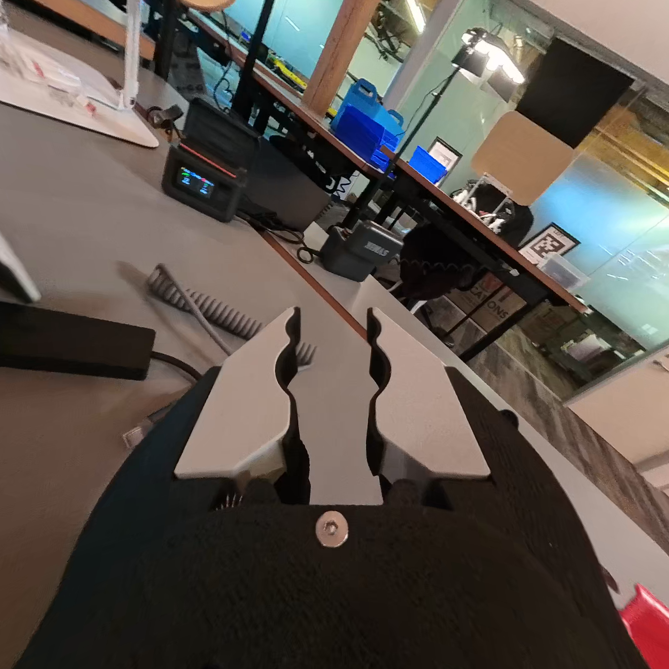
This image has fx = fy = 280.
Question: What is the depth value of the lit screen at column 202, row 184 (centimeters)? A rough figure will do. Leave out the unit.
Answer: 29

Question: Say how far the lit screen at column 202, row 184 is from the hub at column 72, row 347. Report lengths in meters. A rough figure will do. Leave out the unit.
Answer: 0.23

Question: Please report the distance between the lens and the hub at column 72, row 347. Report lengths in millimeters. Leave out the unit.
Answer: 140

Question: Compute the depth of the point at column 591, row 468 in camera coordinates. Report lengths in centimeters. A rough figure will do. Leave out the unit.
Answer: 242

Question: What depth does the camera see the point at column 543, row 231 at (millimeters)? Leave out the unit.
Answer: 2038

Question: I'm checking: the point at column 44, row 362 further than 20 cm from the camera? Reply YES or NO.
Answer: NO

